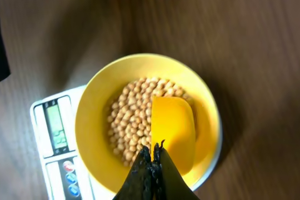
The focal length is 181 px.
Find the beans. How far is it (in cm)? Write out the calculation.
Location: (133, 111)
Endpoints: (110, 147), (170, 79)
Size in pixels = √((170 − 110)² + (147 − 79)²) = 91 px
Actual size ≈ 9.2 cm
Distance from the camera = focal length × actual size / size in pixels = 181 × 9.2 / 91 = 18.3 cm
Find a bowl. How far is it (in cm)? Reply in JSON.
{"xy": [96, 94], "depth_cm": 17.0}
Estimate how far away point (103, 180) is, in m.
0.16
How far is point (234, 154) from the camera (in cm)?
21.8
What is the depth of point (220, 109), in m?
0.22
